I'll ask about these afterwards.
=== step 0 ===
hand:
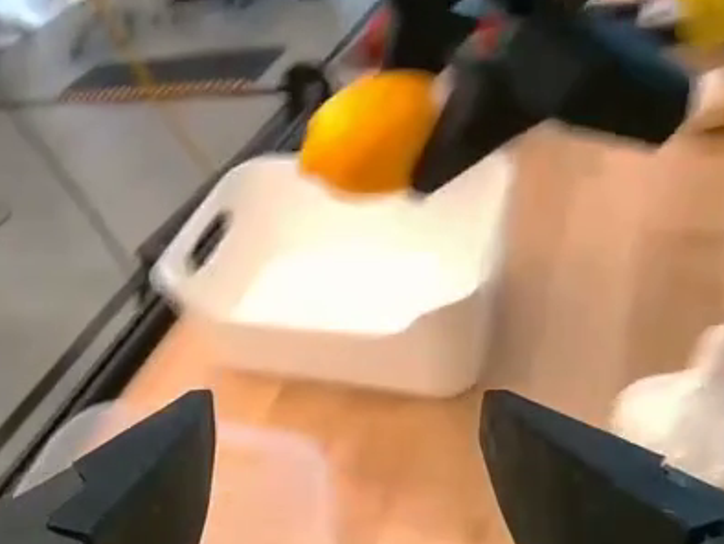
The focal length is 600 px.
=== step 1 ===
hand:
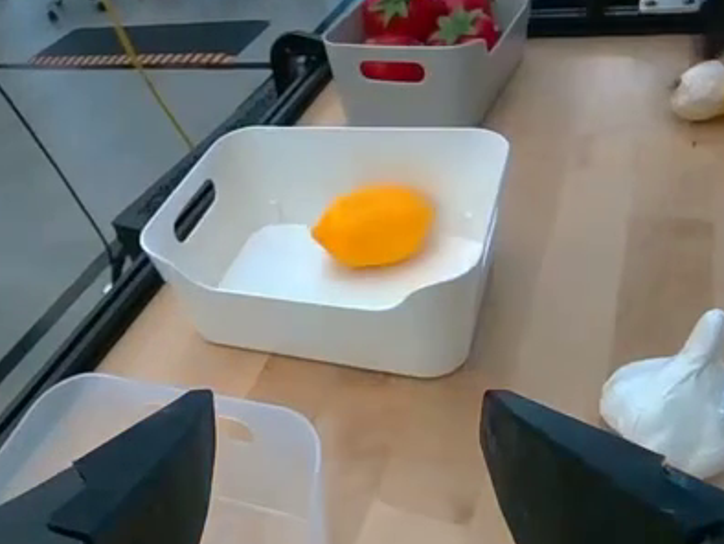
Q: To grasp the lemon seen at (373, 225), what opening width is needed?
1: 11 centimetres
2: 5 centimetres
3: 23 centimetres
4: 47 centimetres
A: 2
